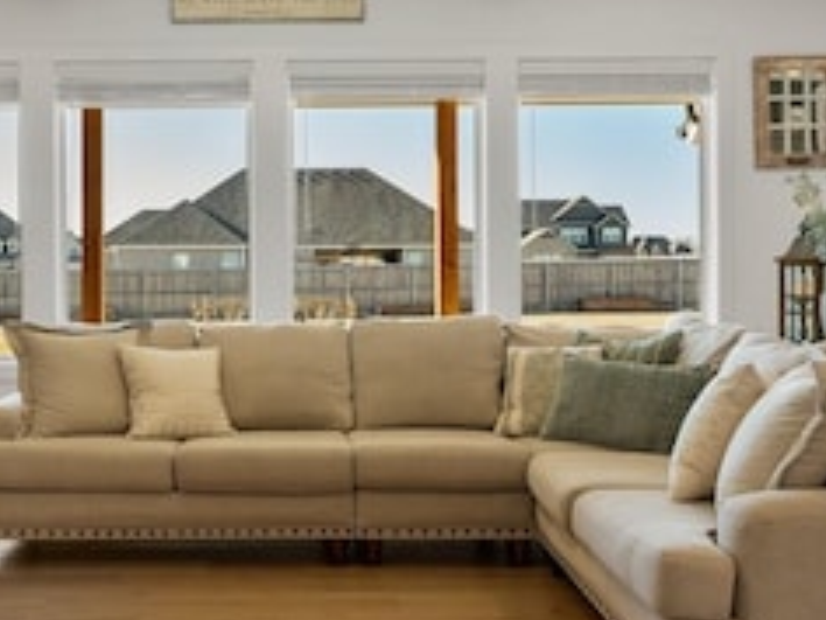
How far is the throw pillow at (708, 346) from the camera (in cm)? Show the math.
Edge pixels: (678, 329), (746, 329)
Actual span ≈ 24.6 cm
Span in pixels = 746 - 678 = 68 px
Focal length ≈ 1130 px
Depth = focal length * actual span / span in pixels = 1130 * 24.6 / 68 = 408.8 cm
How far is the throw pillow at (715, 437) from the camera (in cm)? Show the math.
Edge pixels: (746, 362), (677, 501)
Actual span ≈ 43.2 cm
Span in pixels = sqrt((746 - 677)^2 + (501 - 362)^2) = 155 px
Depth = focal length * actual span / span in pixels = 1130 * 43.2 / 155 = 314.9 cm
